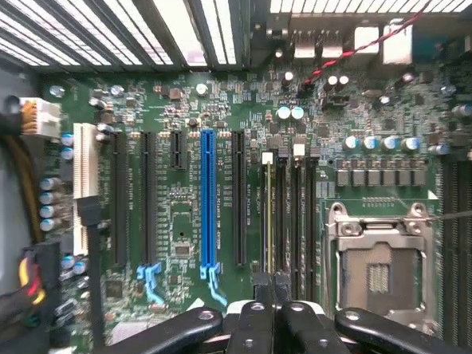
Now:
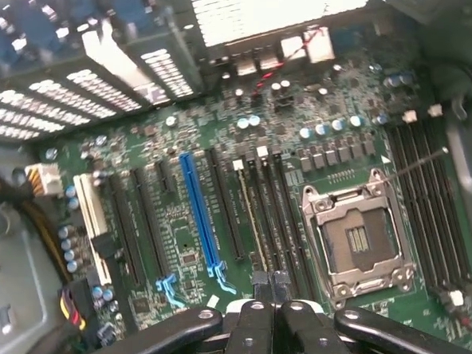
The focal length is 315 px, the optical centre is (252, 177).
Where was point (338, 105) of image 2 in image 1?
[395, 121]
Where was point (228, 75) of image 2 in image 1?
[281, 53]
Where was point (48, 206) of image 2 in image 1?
[37, 148]
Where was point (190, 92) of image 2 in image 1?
[234, 61]
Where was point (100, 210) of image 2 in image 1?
[95, 168]
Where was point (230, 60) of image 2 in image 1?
[289, 36]
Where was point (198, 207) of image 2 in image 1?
[207, 195]
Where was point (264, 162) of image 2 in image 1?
[296, 163]
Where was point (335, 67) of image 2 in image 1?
[405, 76]
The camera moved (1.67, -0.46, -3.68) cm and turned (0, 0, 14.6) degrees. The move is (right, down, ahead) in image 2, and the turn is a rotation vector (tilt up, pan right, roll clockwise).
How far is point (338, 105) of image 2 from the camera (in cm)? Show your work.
Same point in image 1: (395, 121)
Lens distortion: small
Corrected for the turn = (395, 121) rotated by (0, 0, -14.6) degrees = (376, 87)
Shift in x = 376 − 338 = 38 px
Pixels from centre = 376 − 252 = 124 px
Depth = (focal length × move right − pixels from centre × move ahead) ÷ shift = (315 × 1.67 − 124 × (-3.68)) ÷ 38 = (526.05 − (-456.32)) ÷ 38 = 982.37 ÷ 38 = 25.9 cm
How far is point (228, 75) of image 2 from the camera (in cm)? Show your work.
Same point in image 1: (281, 53)
Lens distortion: small
Corrected for the turn = (281, 53) rotated by (0, 0, -14.6) degrees = (249, 50)
Shift in y = 50 − 75 = -25 px
Pixels from centre = 50 − 177 = -127 px
Depth = (focal length × move down − pixels from centre × move ahead) ÷ shift = (315 × (-0.46) − (-127) × (-3.68)) ÷ (-25) = (-144.9 − 467.36) ÷ (-25) = -612.26 ÷ (-25) = 24.5 cm
